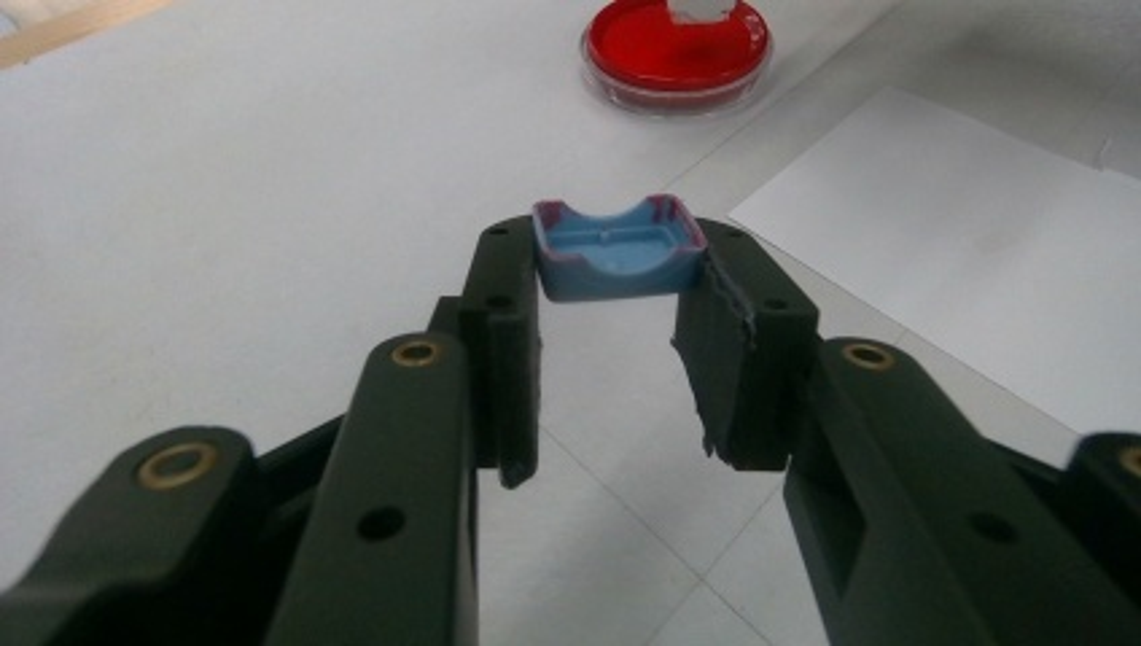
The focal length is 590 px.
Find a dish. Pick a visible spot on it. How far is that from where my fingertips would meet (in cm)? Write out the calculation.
Where the fingertips would meet: at (596, 297), depth ≈ 10.8 cm
Dish: at (679, 47), depth ≈ 24.3 cm
Forward = object depth - fingertip depth = 24.3 - 10.8 = 13.5 cm
Right of the fingertips ≈ 4.1 cm
Down from the fingertips ≈ -11.1 cm
Total distance = √(forward² + right² + down²) = √(13.5² + 4.1² + (-11.1)²) = 18.0 cm
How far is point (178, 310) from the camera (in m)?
0.192
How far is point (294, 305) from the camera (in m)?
0.191
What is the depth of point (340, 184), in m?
0.224
